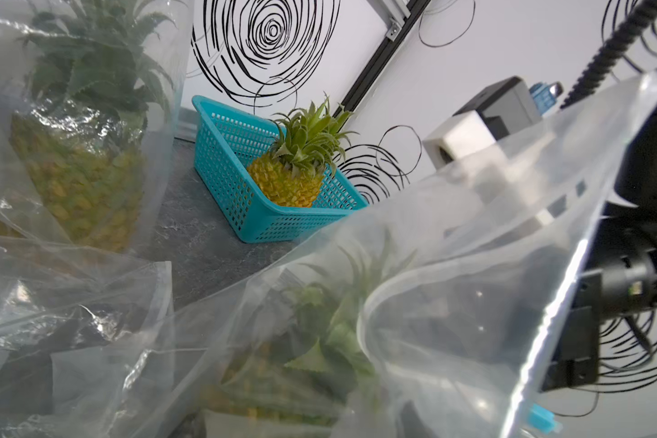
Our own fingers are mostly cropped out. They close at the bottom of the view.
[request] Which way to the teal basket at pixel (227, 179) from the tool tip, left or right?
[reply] left
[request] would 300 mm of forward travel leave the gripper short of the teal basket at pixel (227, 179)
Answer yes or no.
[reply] Yes.
